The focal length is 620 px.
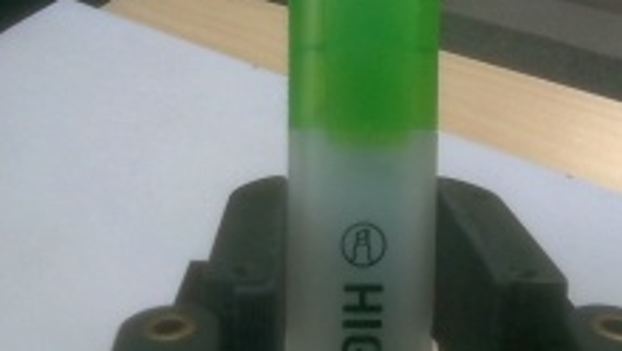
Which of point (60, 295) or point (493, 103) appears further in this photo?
point (493, 103)

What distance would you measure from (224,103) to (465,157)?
0.472 ft

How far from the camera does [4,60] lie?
0.422 meters

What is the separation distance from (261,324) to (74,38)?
418 millimetres

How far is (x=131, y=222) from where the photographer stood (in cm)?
30.4

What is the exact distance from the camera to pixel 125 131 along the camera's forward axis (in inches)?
13.98

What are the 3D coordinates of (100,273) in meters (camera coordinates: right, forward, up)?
(-0.098, 0.282, -0.045)

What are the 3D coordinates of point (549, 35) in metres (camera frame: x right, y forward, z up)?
(0.610, 1.580, 0.357)

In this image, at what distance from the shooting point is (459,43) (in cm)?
159.0

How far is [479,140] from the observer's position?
353 millimetres

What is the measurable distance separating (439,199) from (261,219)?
0.027m

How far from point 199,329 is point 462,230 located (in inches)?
1.48

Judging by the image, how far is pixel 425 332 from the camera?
86mm

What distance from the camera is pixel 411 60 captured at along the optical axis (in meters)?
0.083

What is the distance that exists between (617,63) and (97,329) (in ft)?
4.935

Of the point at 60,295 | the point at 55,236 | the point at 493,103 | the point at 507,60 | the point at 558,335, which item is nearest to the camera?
the point at 558,335

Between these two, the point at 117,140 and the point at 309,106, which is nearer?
the point at 309,106

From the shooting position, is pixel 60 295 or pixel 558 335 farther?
pixel 60 295

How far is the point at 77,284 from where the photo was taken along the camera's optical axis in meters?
0.278

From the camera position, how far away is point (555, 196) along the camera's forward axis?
0.293 m

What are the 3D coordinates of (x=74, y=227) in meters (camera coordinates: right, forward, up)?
(-0.118, 0.304, -0.026)

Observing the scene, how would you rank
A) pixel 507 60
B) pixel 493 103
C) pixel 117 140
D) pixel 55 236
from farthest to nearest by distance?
pixel 507 60, pixel 493 103, pixel 117 140, pixel 55 236

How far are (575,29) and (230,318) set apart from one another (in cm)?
171.3
